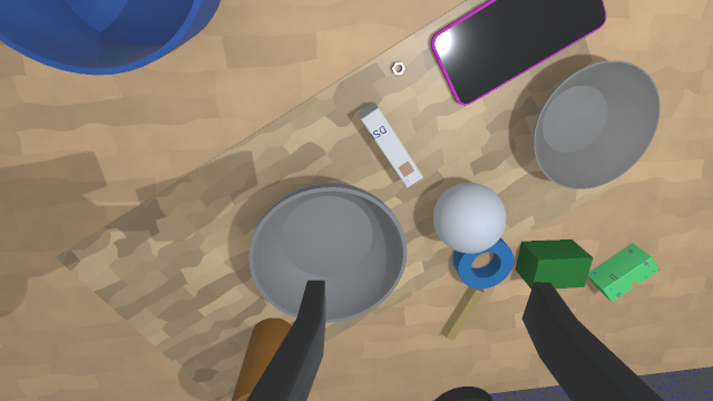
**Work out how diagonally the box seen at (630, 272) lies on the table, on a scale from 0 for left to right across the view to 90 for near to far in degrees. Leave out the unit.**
40

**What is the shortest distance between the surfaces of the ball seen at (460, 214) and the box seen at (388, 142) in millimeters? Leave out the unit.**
26

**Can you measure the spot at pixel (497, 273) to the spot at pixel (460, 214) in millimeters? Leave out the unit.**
118

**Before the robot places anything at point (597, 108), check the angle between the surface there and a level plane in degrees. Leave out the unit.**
0

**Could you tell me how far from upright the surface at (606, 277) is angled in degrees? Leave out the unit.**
0

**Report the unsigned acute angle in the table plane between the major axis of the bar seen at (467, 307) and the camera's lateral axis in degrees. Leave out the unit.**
67

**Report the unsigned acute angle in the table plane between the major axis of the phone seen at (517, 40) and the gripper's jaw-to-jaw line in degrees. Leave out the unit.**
31

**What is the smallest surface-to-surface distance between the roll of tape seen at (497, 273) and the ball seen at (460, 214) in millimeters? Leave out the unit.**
11

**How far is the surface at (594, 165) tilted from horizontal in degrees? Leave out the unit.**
52

